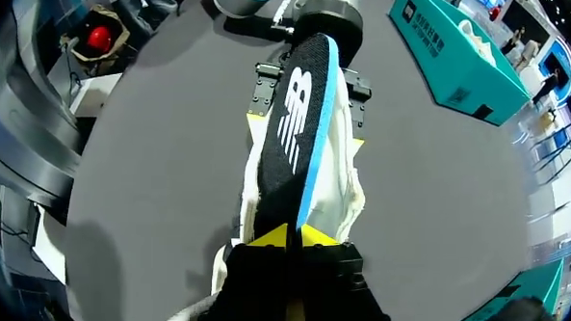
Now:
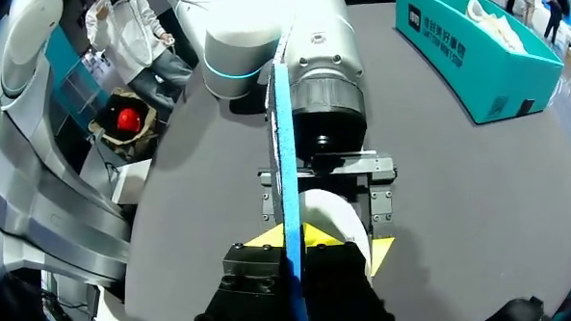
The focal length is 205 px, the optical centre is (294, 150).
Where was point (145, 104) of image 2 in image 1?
[121, 25]
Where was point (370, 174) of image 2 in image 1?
[351, 86]
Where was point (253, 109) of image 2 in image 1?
[246, 32]
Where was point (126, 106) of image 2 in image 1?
[101, 24]
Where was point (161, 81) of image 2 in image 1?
[145, 5]
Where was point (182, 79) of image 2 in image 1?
[166, 7]
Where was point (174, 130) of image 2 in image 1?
[162, 37]
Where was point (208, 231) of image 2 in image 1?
[180, 122]
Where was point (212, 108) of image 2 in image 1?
[206, 24]
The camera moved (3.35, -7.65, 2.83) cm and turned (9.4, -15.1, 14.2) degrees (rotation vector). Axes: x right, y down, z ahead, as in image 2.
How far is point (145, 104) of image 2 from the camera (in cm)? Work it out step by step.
In image 1: (121, 25)
Lens distortion: too large to triangulate
Depth ~ 149.8 cm
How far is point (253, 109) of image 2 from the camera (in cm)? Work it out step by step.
In image 1: (246, 32)
Lens distortion: too large to triangulate
Depth ~ 36.5 cm
